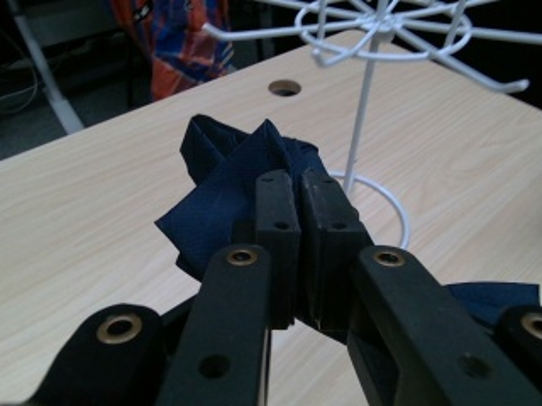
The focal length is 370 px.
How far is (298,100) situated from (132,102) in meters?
1.35

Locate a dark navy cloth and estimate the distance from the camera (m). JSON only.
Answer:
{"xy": [227, 181], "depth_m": 0.131}

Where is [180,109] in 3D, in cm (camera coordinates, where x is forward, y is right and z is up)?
(51.5, -12.7, 13.2)

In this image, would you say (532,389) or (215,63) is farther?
(215,63)

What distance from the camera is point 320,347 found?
0.29 metres

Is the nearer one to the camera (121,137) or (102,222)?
(102,222)

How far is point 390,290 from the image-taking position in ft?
0.22

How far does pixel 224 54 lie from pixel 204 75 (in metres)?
0.10

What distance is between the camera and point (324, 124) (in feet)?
1.62

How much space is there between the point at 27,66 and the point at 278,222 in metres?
2.28

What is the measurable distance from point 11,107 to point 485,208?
200.0 centimetres

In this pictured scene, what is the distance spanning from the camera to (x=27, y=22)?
4.729 ft

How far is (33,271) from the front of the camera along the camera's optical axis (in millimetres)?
334

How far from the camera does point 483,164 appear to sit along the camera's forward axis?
0.44m

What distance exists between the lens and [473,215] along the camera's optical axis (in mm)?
388

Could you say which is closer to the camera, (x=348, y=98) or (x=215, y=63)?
(x=348, y=98)

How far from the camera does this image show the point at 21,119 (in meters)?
1.63

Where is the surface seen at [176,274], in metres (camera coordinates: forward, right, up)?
(0.335, -0.086, -0.066)
